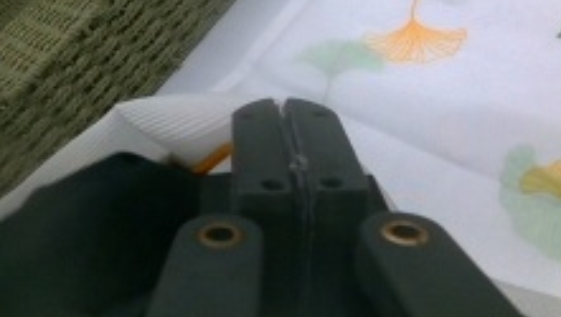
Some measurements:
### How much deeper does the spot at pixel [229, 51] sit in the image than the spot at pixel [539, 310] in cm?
about 13.9 cm

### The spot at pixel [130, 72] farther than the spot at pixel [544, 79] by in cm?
about 7.3 cm

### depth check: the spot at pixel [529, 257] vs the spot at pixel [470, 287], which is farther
the spot at pixel [529, 257]

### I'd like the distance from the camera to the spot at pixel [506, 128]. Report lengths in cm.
about 26.0 cm

